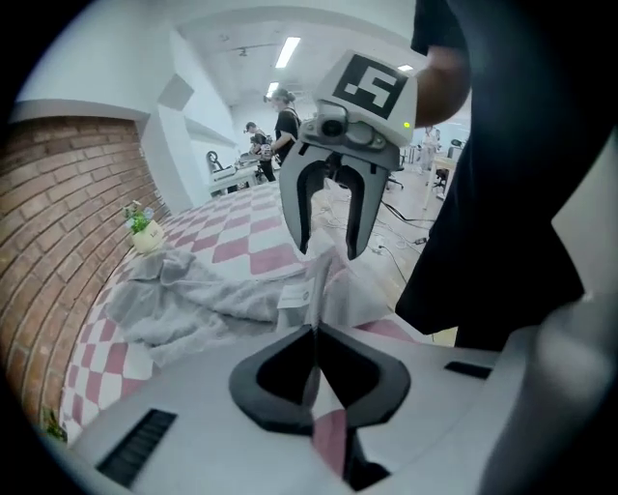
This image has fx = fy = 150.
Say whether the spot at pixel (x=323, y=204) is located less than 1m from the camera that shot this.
no
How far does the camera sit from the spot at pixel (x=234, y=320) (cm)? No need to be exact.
16cm
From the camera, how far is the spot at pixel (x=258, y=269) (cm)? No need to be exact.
24cm
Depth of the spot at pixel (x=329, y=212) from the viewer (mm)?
2074mm
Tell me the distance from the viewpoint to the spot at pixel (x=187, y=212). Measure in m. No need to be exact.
0.61m
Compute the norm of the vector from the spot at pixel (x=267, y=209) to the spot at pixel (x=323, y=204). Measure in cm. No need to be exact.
200cm
